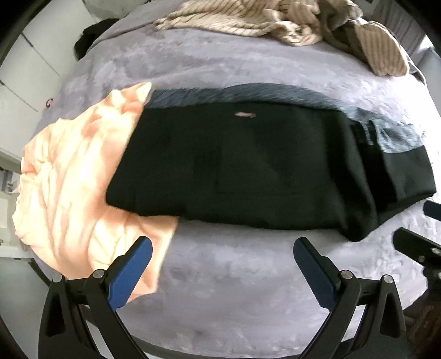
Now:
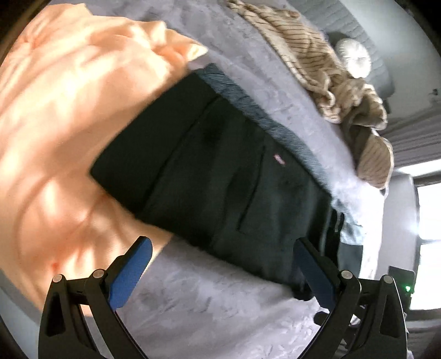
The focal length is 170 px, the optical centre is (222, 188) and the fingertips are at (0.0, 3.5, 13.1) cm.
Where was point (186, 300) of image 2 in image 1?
[208, 269]
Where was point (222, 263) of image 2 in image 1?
[227, 226]
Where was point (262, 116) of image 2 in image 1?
[208, 94]
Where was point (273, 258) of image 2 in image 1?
[282, 205]
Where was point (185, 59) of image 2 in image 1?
[139, 101]
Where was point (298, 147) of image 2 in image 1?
[259, 91]
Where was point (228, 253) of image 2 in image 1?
[214, 216]
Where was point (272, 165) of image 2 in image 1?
[235, 123]
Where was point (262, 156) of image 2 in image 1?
[220, 124]
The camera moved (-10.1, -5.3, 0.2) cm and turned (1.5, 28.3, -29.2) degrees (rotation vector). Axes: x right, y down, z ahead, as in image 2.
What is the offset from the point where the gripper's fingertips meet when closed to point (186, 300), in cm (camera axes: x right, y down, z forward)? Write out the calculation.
Match in image 1: (208, 269)
Lens distortion: large, but it mostly cancels out here
Corrected for the turn = (208, 269) rotated by (-1.5, -28.3, 29.2) degrees = (60, 250)
Parallax in x = 60 - 186 = -126 px
Pixels from centre = 60 - 222 = -162 px
Depth = (focal length * move right - pixels from centre * move ahead) / parallax = (170 * (-10.1) - (-162) * 0.2) / (-126) = (-1717 - (-32.4)) / (-126) = -1684.6 / (-126) = 13.4 cm
Right of the camera ≈ -3.4 cm
Down from the camera ≈ 10.7 cm
Offset = (right, down, depth) - fingertips = (-3.4, 10.7, 13.4) - (0.0, 3.5, 13.1) = (-3.4, 7.2, 0.3) cm
Would the fingertips close on that exact spot? no
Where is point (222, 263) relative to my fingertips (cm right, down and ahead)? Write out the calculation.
Match in image 1: (227, 226)
Lens distortion: small
Corrected for the turn = (227, 226) rotated by (-1.5, -28.3, 29.2) degrees = (116, 210)
Parallax in x = 116 - 222 = -106 px
Pixels from centre = 116 - 222 = -106 px
Depth = (focal length * move right - pixels from centre * move ahead) / parallax = (170 * (-10.1) - (-106) * 0.2) / (-106) = (-1717 - (-21.2)) / (-106) = -1695.8 / (-106) = 16.0 cm
Right of the camera ≈ 0.0 cm
Down from the camera ≈ 7.5 cm
Offset = (right, down, depth) - fingertips = (0.0, 7.5, 16.0) - (0.0, 3.5, 13.1) = (0.0, 4.0, 2.9) cm
Would the fingertips close on that exact spot? no
